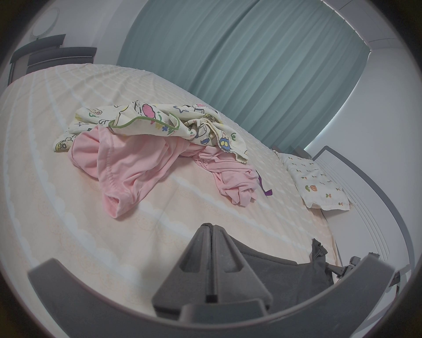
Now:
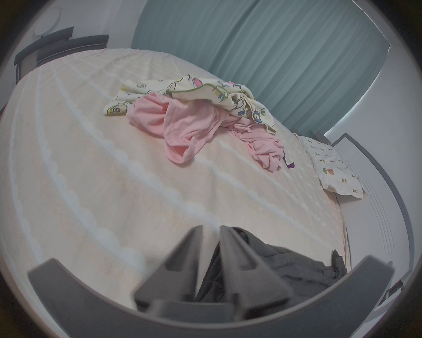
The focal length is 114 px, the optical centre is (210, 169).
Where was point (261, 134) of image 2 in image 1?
[230, 164]
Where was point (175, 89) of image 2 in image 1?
[117, 121]
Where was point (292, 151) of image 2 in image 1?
[272, 172]
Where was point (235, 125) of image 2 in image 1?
[200, 155]
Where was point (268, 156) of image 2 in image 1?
[237, 191]
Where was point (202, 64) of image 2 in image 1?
[183, 84]
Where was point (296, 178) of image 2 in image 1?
[275, 205]
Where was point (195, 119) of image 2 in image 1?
[138, 159]
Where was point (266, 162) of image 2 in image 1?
[235, 198]
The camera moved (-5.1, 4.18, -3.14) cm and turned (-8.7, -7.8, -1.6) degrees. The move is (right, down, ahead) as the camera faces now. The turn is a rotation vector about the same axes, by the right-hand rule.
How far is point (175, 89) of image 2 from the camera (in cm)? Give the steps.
In image 1: (117, 121)
Lens distortion: too large to triangulate
Depth by eye ≈ 15.5 cm
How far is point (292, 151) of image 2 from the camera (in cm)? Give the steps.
In image 1: (272, 172)
Lens distortion: too large to triangulate
Depth by eye ≈ 51.1 cm
